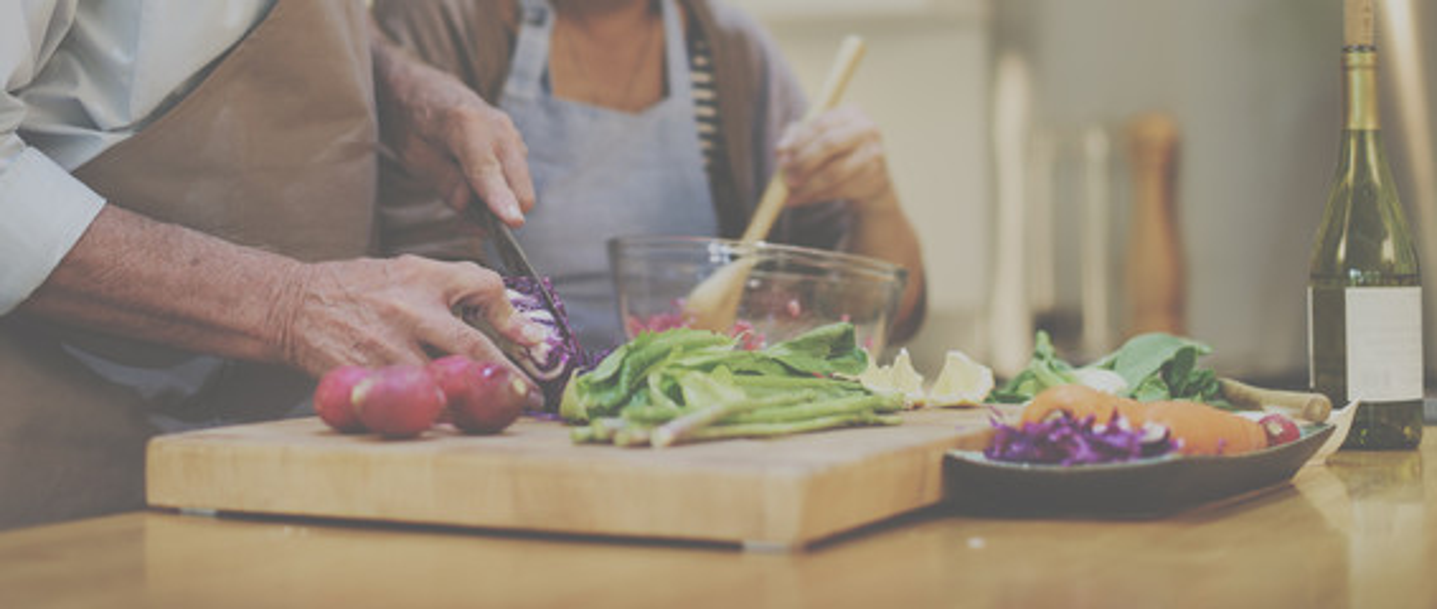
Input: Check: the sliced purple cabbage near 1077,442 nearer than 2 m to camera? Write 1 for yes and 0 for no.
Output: 1
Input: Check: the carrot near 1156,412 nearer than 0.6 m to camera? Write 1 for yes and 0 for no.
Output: 0
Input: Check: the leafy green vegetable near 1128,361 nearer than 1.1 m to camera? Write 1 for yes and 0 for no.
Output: 0
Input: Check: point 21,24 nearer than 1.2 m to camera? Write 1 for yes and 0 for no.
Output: 0
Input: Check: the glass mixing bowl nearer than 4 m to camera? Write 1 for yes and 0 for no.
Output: 1
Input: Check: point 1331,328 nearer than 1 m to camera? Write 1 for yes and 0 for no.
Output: 0
